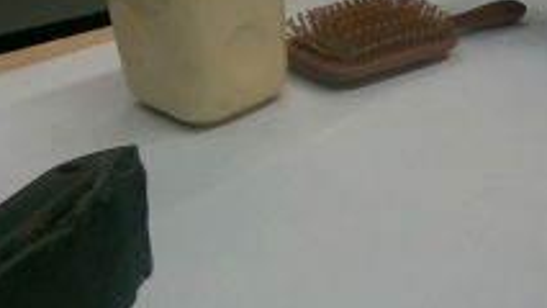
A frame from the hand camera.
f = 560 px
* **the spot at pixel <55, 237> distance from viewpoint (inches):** 3
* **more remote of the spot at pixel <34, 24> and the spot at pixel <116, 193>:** spot at pixel <34, 24>
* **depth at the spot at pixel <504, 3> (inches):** 18
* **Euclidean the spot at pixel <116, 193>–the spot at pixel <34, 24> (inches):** 72
